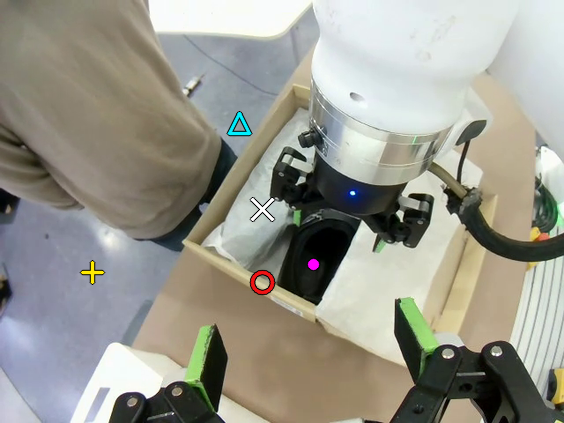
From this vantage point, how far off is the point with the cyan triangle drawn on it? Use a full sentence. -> The point with the cyan triangle drawn on it appears at a camera distance of 180.1 centimetres.
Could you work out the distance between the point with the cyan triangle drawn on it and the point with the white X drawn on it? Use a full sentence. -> Taking depth into account, the point with the cyan triangle drawn on it and the point with the white X drawn on it are 145.0 centimetres apart.
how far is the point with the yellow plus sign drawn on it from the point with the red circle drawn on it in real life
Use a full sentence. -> The Euclidean distance from the point with the red circle drawn on it to the point with the yellow plus sign drawn on it measures 167.7 centimetres.
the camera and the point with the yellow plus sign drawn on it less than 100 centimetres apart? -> no
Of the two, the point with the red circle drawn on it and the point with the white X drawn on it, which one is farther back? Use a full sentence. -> Comparing the point with the white X drawn on it and the point with the red circle drawn on it, the more distant object is the point with the white X drawn on it.
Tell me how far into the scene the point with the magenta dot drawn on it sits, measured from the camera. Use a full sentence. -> Along the camera's viewing axis, the point with the magenta dot drawn on it is 48.0 centimetres out.
